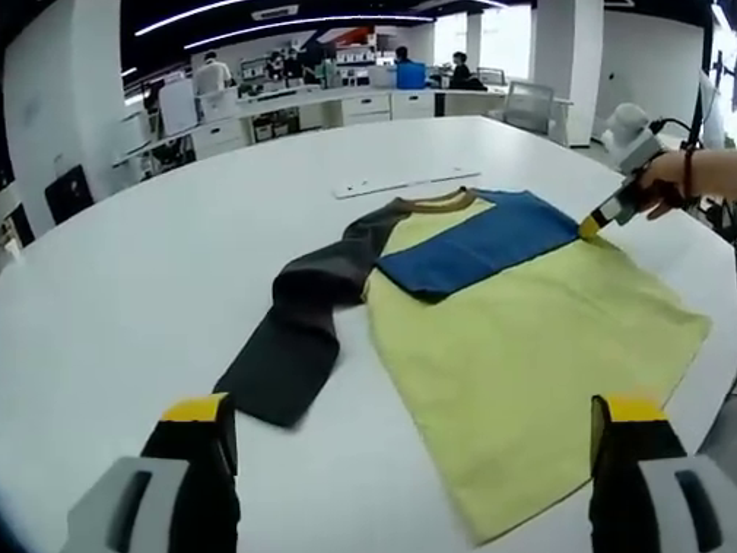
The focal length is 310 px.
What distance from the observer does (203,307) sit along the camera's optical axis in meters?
0.34

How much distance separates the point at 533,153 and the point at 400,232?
54.9cm

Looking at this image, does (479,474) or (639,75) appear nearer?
(479,474)

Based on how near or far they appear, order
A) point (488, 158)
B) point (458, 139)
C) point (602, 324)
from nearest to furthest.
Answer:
point (602, 324)
point (488, 158)
point (458, 139)

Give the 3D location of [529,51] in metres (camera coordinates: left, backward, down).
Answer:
(-2.523, -3.589, -3.776)

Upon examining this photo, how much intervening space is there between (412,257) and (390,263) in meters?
0.03

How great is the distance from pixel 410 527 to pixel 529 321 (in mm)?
207

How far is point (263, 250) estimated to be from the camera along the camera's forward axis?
16.63 inches

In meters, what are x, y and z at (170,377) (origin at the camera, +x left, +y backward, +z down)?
(0.205, -0.254, 0.101)

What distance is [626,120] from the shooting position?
0.738 ft

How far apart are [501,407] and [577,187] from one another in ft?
1.77

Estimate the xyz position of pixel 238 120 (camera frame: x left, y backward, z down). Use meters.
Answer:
(0.982, -1.900, -1.113)

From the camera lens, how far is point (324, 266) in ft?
1.02

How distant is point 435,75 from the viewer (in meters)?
2.29

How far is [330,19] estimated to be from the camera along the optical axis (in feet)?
15.39

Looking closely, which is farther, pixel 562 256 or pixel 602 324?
pixel 562 256

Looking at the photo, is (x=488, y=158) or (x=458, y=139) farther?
(x=458, y=139)

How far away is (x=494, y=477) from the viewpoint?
0.522ft

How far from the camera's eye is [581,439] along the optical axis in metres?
0.16

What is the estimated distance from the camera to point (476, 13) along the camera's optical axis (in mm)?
4113

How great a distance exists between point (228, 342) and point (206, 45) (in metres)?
6.80

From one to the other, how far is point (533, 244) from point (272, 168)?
2.064ft

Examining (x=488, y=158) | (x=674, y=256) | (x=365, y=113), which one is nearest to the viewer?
(x=674, y=256)
